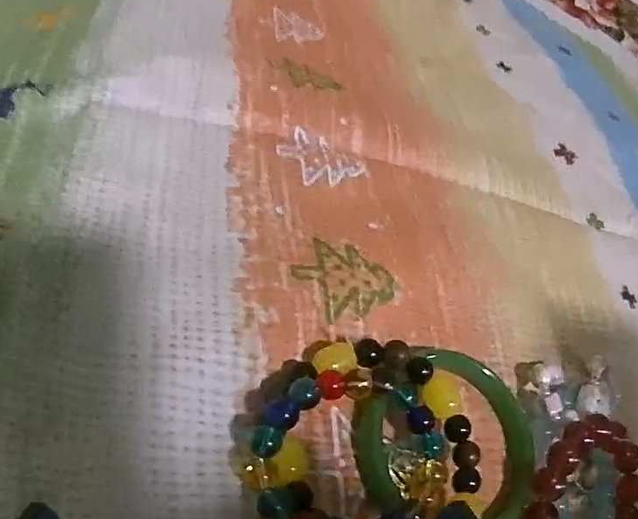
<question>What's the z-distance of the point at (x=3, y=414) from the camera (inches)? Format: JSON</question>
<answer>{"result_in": 5.0}</answer>
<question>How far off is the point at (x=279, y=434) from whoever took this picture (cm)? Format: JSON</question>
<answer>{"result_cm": 14.8}</answer>
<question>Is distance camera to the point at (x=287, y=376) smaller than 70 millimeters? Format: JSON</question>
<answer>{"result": false}</answer>
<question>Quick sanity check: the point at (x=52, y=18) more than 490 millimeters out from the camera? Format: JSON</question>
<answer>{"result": false}</answer>
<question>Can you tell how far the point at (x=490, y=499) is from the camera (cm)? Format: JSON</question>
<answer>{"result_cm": 17.1}</answer>
